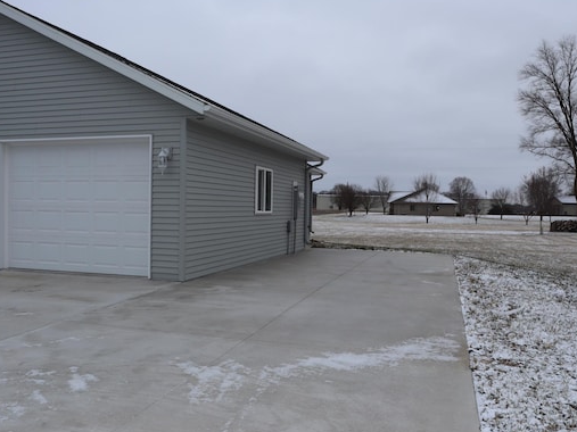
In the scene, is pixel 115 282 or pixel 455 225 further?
pixel 455 225

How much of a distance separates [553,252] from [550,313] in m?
13.2

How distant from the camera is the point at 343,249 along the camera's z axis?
17.0 meters

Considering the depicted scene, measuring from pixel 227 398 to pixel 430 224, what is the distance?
4617 centimetres

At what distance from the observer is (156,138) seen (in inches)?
351

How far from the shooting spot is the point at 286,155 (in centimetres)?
1451

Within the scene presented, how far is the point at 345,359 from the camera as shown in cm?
473

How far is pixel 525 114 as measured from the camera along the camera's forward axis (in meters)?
39.2

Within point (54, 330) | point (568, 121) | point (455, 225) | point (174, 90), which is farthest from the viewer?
point (455, 225)

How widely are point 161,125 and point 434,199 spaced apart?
241 ft

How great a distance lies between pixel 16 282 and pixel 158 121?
141 inches

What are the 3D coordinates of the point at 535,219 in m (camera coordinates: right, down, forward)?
(31.97, 0.54, 69.25)

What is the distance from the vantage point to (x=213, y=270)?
33.0 feet

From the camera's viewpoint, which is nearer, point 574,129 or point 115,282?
point 115,282

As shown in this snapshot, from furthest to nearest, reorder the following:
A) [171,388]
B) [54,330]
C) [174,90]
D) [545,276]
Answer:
1. [545,276]
2. [174,90]
3. [54,330]
4. [171,388]

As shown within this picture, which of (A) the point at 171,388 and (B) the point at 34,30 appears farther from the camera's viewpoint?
(B) the point at 34,30

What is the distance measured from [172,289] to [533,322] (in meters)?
5.09

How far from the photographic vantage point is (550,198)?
55751mm

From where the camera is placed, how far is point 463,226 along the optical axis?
43.8m

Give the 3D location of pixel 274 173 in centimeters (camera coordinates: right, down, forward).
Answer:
(-37, -112, 1373)

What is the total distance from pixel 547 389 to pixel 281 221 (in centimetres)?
1061

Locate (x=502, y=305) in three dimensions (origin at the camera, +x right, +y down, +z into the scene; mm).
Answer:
(3102, 1300, 7705)

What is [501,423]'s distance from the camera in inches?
136
